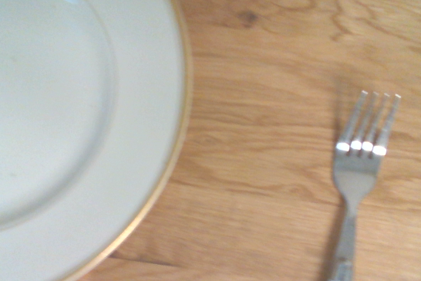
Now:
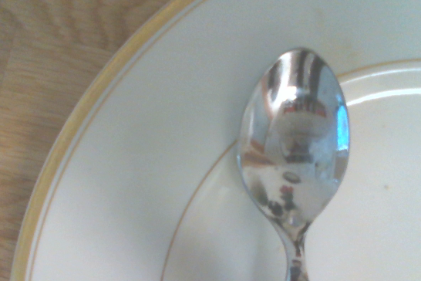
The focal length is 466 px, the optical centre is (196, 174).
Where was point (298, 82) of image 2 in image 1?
out of view
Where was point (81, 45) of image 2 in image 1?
out of view
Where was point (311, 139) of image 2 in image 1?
out of view
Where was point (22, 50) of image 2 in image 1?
out of view
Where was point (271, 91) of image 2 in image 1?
out of view
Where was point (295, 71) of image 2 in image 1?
out of view
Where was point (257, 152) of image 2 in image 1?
out of view
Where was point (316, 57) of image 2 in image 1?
out of view
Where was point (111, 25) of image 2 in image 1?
out of view
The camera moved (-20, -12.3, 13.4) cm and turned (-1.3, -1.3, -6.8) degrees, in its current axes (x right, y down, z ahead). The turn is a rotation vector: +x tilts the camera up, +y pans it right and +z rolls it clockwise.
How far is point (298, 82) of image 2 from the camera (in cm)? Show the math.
Same point in image 1: out of view, so can't triangulate
Depth ≈ 13.7 cm
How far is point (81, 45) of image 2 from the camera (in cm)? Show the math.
Same point in image 1: out of view, so can't triangulate
Depth ≈ 16.3 cm
